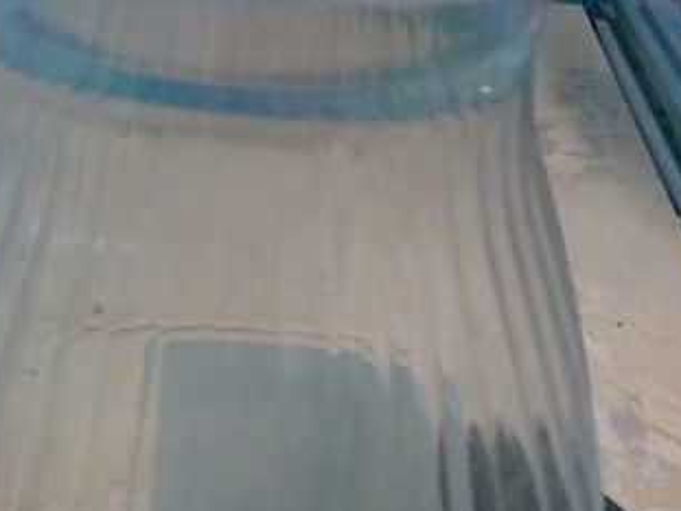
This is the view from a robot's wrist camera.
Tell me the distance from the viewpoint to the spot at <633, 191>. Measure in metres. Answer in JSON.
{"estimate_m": 0.400}
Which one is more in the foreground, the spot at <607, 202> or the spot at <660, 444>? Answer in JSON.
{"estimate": "spot at <660, 444>"}
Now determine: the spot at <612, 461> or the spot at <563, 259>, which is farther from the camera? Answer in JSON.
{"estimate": "spot at <563, 259>"}
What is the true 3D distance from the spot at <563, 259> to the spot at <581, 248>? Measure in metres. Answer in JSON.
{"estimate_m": 0.018}
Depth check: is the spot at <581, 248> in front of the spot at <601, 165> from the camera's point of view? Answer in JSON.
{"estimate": true}
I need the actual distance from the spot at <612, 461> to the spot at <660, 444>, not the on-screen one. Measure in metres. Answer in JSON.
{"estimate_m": 0.020}
